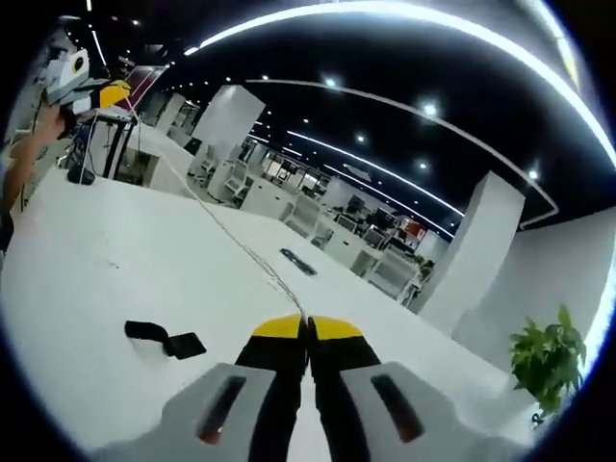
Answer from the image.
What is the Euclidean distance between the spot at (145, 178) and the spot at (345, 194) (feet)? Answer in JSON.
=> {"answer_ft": 13.7}
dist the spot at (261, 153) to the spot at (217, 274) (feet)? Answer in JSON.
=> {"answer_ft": 16.2}
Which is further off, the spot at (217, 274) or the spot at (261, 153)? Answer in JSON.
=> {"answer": "spot at (261, 153)"}
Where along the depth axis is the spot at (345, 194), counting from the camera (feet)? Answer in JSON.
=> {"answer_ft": 15.9}
